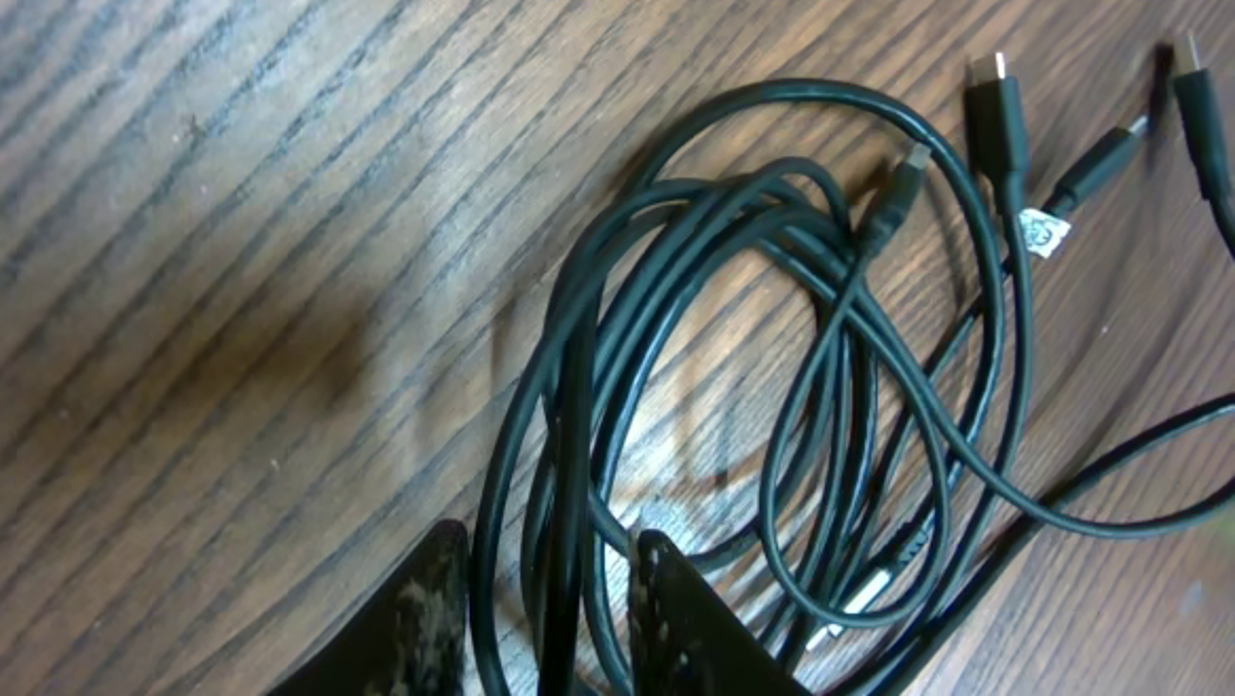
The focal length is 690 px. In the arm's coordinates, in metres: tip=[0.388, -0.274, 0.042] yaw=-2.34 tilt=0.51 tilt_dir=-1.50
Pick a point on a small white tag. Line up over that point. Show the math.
Small white tag: at (1045, 229)
Going straight down, the gripper lands at: (545, 550)
Error right in the picture ≈ 0.162 m
Error up in the picture ≈ 0.051 m
Picture right, in the arm's axes = (cos(yaw), sin(yaw)) = (cos(-2.34), sin(-2.34)) = (-0.696, -0.718)
Picture up, in the arm's axes = (-sin(yaw), cos(yaw)) = (0.718, -0.696)
Move = error right * picture right + error up * picture up = 0.162 * (-0.696, -0.718) + 0.051 * (0.718, -0.696) = (-0.076, -0.152) m
Target = tip + move = (0.388, -0.274) + (-0.076, -0.152) = (0.312, -0.426) m
Length of the move = sqrt((-0.076)^2 + (-0.152)^2) = 0.170 m
Lined up before moving (within 0.02 m)? 0.170 >= 0.02, so no
